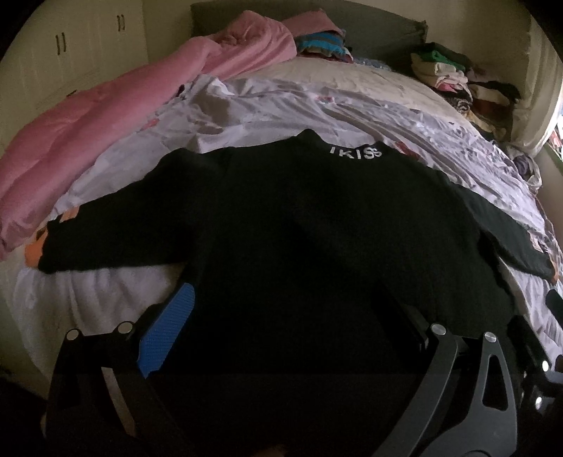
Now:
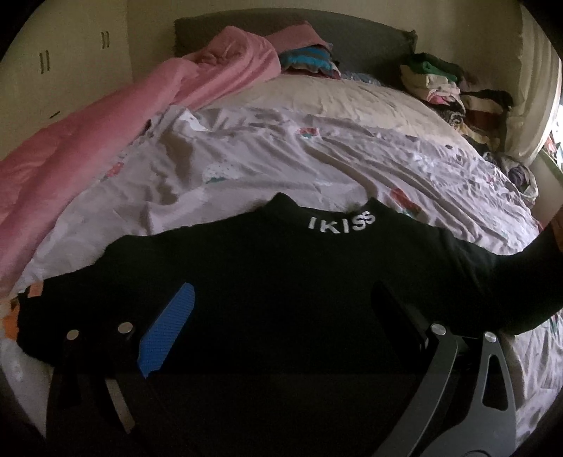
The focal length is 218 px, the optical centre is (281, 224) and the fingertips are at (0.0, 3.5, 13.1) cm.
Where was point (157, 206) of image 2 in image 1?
[205, 135]
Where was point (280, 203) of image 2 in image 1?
[307, 134]
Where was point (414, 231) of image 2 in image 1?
[414, 165]
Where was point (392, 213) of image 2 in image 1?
[396, 152]
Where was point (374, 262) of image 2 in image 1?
[382, 178]
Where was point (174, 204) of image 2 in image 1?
[221, 133]
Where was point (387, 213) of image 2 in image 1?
[391, 151]
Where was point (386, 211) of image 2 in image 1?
[391, 150]
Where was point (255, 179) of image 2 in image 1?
[286, 121]
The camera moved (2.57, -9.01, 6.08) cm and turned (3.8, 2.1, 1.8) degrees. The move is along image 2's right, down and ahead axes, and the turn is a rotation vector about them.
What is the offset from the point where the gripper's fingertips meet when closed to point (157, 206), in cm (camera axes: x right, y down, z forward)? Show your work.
In image 1: (205, 135)
Lens distortion: too large to triangulate
Depth by eye: about 24.1 cm
Right of the camera: about -15.6 cm
Down from the camera: about -2.2 cm
Offset = (right, down, depth) - fingertips = (-15.6, -2.2, 24.1) - (0.0, 3.5, 13.1) = (-15.6, -5.7, 11.0) cm
Would closing now pinch that exact spot? no
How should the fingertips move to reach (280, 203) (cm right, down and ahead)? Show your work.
In image 1: (307, 134)
Lens distortion: too large to triangulate
Depth by eye: about 25.4 cm
Right of the camera = (x - centre x) * depth / focal length = (280 - 281) * 25.4 / 218 = -0.1 cm
Down from the camera = (y - centre y) * depth / focal length = (203 - 224) * 25.4 / 218 = -2.4 cm
Offset = (right, down, depth) - fingertips = (-0.1, -2.4, 25.4) - (0.0, 3.5, 13.1) = (-0.1, -5.9, 12.3) cm
Would closing now pinch that exact spot? no
